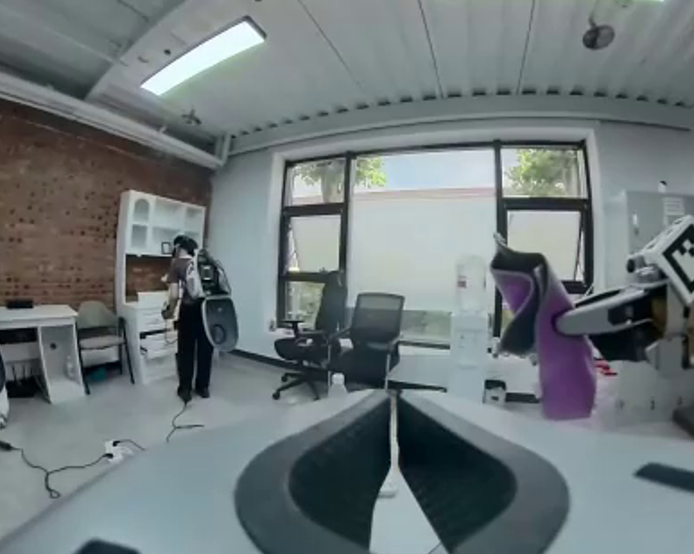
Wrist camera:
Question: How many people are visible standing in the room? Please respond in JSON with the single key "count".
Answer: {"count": 1}

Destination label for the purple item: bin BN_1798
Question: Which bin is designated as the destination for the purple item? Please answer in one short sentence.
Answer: The designated destination for the purple item is bin BN_1798.

Question: What is the depth value of pixel x=565, y=210? I need it in m. Roughly is fine.
Answer: approximately 2.1 meters

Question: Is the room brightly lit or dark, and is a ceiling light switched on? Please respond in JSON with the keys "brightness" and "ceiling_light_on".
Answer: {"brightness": "brightly lit", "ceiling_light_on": true}

Question: Say which is nearer to the lens: pixel x=183, y=339 or pixel x=368, y=117.
Answer: pixel x=183, y=339

Question: Which is at a greater distance from the camera, pixel x=341, y=129 or pixel x=264, y=253?
Answer: pixel x=264, y=253

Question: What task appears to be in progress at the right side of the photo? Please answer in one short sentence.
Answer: A robotic gripper appears to be handling a purple and dark grey fabric item.

Question: Next: pixel x=296, y=212 or the cloth at x=563, y=341, which is closer to the camera?
Answer: the cloth at x=563, y=341

